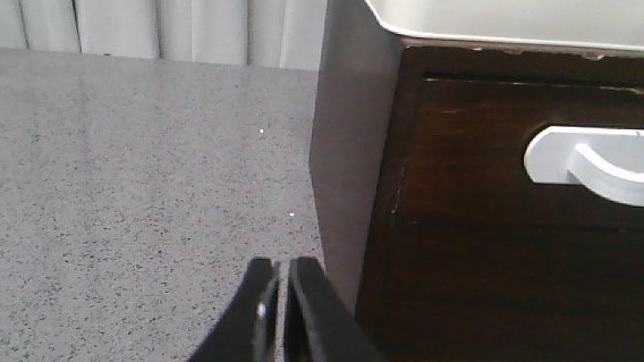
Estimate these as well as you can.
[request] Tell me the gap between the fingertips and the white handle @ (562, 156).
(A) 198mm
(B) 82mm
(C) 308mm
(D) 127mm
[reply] (A)
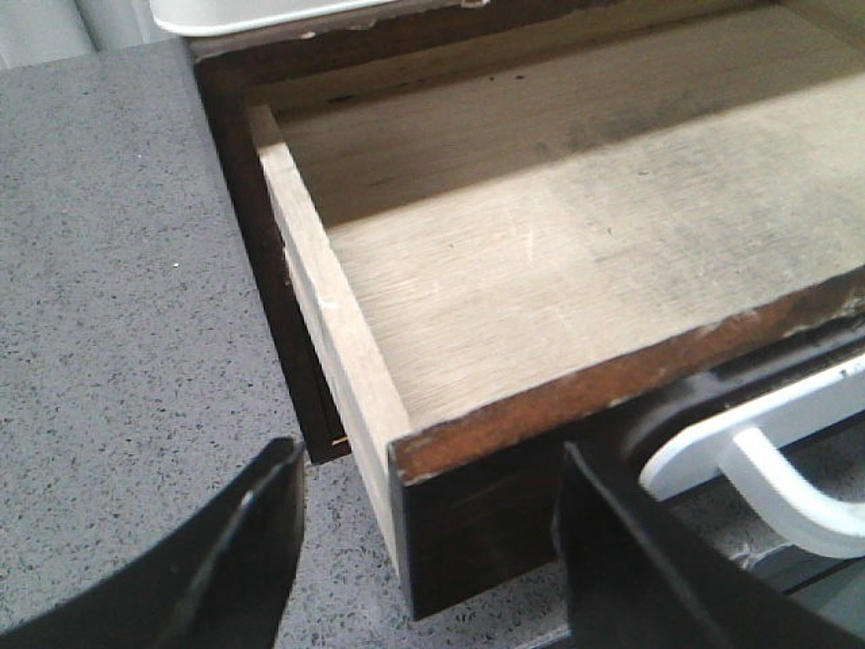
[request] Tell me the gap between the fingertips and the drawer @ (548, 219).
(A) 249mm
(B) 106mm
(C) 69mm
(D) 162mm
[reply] (D)
